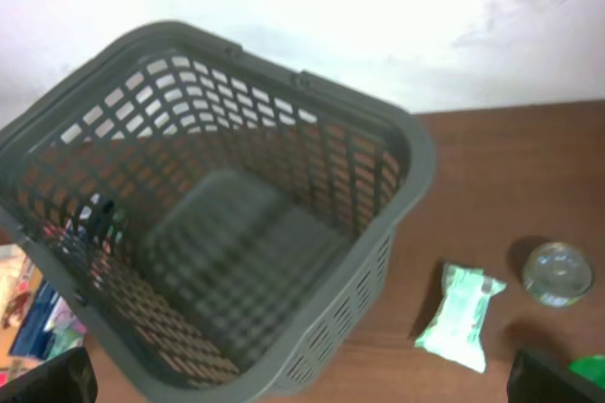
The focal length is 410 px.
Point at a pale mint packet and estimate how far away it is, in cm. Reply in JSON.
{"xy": [449, 339], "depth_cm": 49.0}
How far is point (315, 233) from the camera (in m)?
0.60
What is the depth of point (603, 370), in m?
0.40
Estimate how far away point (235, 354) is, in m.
0.53
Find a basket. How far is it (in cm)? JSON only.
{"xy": [202, 183], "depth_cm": 69.0}
